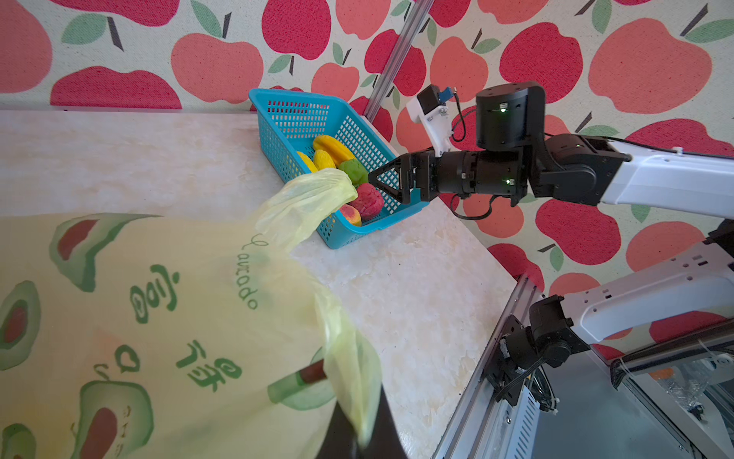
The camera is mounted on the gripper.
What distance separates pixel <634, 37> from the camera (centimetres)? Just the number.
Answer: 51.0
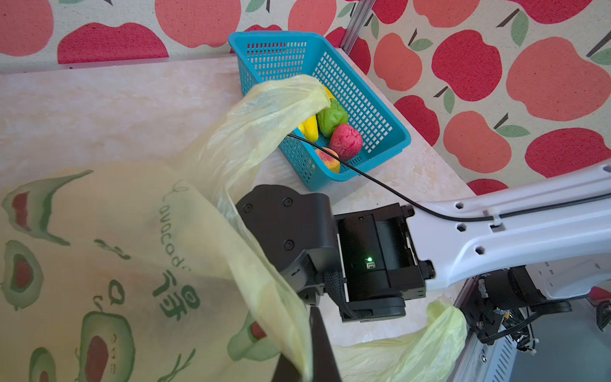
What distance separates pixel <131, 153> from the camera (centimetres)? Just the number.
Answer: 37.1
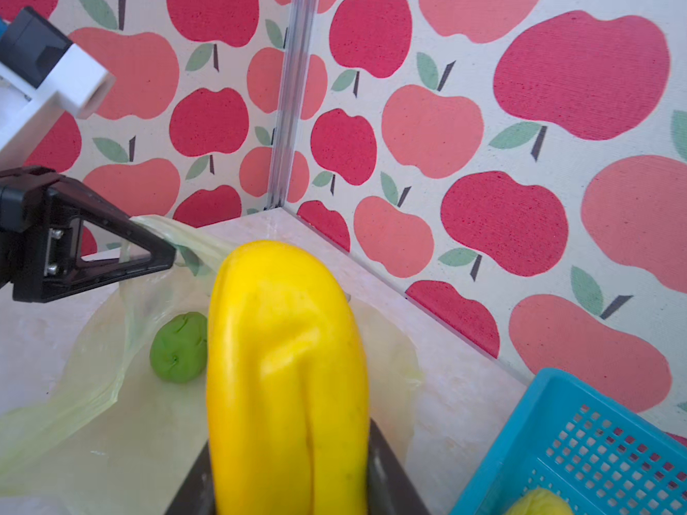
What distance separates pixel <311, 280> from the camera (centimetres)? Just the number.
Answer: 8.2
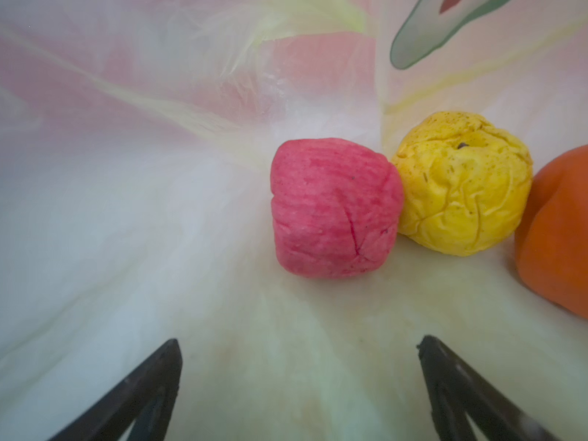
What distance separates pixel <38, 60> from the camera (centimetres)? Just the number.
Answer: 27.6
